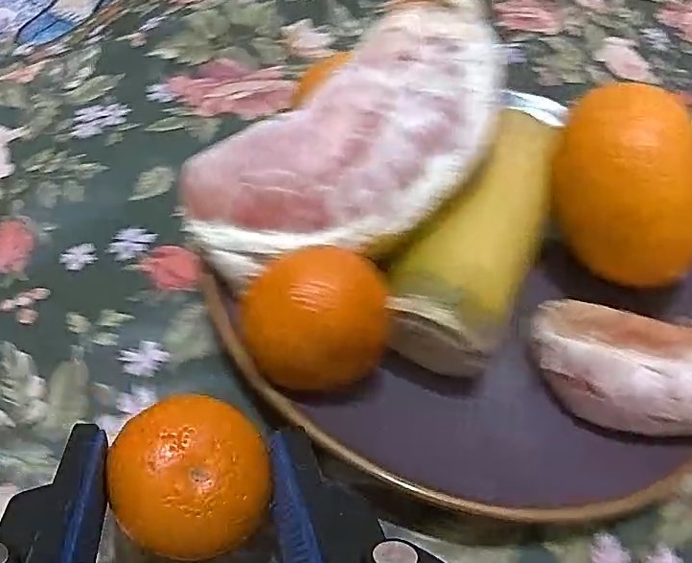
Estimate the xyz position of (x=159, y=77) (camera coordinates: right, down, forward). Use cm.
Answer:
(-8.4, -9.8, 26.0)

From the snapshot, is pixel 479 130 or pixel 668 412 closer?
pixel 668 412

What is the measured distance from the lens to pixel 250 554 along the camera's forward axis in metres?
0.14

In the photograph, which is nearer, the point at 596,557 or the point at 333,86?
the point at 596,557

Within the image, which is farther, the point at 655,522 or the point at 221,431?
the point at 655,522

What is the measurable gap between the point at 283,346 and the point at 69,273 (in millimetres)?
92

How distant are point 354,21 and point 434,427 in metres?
0.26

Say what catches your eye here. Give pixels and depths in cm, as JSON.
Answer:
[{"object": "dark brown plate", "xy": [490, 434], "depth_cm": 15.4}, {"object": "large pomelo segment", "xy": [344, 175], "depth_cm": 15.7}, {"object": "small orange mandarin", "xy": [190, 476], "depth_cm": 10.0}, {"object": "smaller segment", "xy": [669, 355], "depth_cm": 14.4}]

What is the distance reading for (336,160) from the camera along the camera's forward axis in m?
0.16

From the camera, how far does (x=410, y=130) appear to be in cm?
16.1

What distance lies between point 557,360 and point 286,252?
0.08 m

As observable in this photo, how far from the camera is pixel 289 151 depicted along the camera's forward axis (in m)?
0.16

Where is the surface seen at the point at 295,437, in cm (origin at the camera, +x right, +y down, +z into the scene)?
(-0.9, 3.0, 11.3)

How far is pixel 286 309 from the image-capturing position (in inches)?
5.34

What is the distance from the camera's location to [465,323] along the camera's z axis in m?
0.15

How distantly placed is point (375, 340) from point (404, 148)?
0.177ft

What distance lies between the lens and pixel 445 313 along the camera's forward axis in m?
0.15

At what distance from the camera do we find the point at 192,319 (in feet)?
0.58
